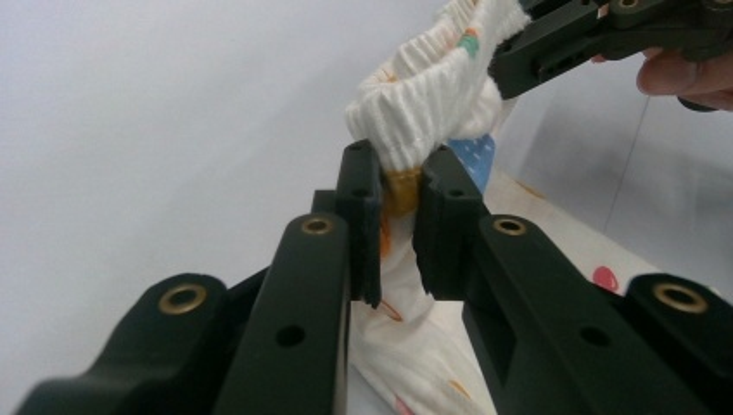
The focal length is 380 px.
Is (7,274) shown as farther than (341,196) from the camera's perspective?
Yes

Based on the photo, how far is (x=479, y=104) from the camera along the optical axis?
107 mm

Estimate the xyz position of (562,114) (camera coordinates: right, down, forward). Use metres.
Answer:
(0.131, -0.062, 0.250)

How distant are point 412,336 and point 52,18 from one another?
0.23 meters

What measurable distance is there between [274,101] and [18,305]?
13.3cm

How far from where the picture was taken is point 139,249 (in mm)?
146

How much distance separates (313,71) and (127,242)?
131 mm

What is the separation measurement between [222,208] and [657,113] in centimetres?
30.9

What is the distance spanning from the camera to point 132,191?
6.14 inches

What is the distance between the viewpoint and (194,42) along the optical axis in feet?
0.67

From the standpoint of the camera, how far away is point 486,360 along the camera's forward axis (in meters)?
0.07

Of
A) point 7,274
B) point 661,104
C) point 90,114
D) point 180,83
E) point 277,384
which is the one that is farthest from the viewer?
point 661,104

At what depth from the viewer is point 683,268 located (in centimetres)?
21.3

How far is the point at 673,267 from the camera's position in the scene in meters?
0.21

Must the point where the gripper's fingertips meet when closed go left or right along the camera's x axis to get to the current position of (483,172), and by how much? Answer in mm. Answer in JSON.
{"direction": "right", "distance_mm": 30}

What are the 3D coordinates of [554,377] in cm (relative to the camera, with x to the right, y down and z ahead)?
(2.5, 2.2, 4.9)

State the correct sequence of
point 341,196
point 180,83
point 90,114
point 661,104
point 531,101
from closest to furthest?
point 341,196 < point 90,114 < point 180,83 < point 531,101 < point 661,104

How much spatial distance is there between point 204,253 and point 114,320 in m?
0.04

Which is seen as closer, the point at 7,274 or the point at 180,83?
the point at 7,274

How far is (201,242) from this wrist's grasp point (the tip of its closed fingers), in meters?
0.09

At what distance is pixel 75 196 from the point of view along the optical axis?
0.490ft

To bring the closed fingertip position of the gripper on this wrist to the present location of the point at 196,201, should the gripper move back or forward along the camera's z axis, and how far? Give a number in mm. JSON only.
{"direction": "forward", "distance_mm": 53}

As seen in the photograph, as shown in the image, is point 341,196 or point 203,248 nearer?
point 341,196

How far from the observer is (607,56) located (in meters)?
0.13

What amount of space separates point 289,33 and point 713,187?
29.7cm

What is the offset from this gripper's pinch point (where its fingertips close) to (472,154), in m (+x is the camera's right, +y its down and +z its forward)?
(0.027, -0.011, 0.002)

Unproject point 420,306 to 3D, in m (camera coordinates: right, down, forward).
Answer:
(0.018, 0.032, 0.122)
